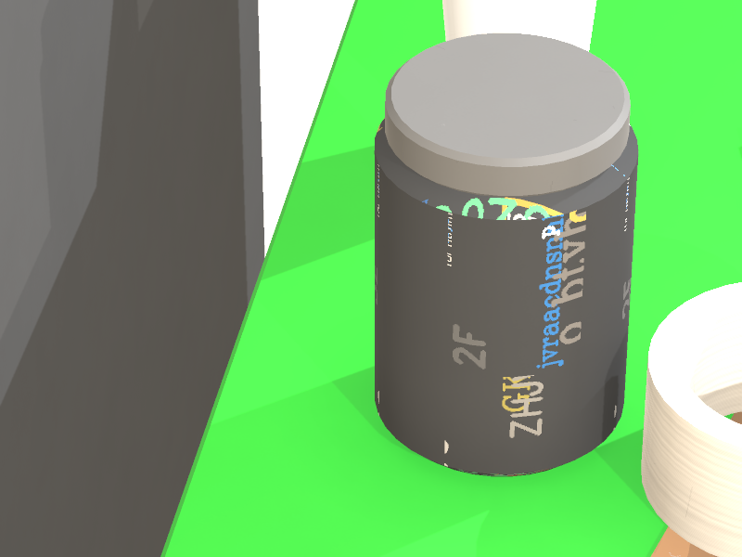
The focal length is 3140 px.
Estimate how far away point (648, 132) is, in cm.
123.8
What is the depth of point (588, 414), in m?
1.056
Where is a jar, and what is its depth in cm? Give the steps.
Pixel: (503, 252)
Endpoints: (506, 33), (506, 475)
Span in the image = 475 − 33 = 442 px
True span ≈ 14.8 cm
Distance from the camera = focal length × true span ÷ span in the image = 3140 × 14.8 ÷ 442 = 105.1 cm
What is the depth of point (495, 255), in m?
1.004
